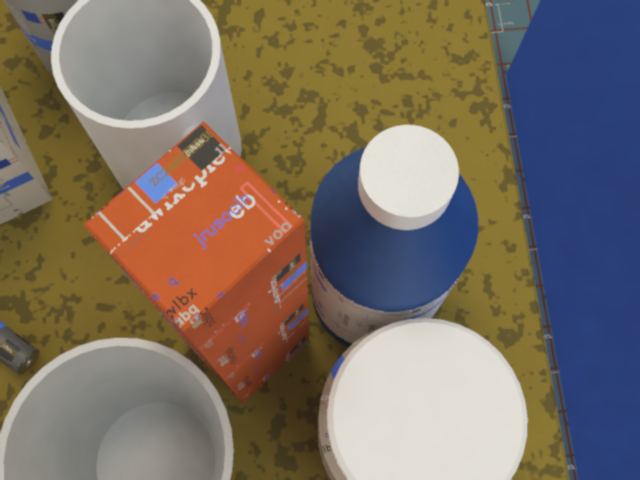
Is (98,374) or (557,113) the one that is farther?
(557,113)

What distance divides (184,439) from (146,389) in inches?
1.32

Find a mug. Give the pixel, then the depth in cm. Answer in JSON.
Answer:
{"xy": [143, 78], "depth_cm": 41.6}

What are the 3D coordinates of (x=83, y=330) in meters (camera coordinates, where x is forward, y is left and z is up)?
(0.404, 0.114, -0.044)

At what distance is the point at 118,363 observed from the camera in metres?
0.33

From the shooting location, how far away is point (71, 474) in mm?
355

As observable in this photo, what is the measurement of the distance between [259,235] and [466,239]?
0.10 meters

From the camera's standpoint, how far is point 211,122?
355mm

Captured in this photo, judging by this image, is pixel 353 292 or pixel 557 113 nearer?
pixel 353 292

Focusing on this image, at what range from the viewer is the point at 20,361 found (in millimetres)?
385

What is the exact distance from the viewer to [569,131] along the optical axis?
3.372 feet

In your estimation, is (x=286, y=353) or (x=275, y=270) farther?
(x=286, y=353)

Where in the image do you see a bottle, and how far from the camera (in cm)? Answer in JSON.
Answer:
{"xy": [389, 233], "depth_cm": 27.1}

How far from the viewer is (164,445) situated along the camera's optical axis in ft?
1.26

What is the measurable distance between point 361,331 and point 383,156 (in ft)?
0.38

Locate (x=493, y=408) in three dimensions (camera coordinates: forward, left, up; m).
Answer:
(0.295, -0.061, -0.059)

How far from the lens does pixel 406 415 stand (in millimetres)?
295

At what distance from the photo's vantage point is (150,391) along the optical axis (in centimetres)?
37.3

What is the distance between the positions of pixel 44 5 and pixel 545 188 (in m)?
0.89
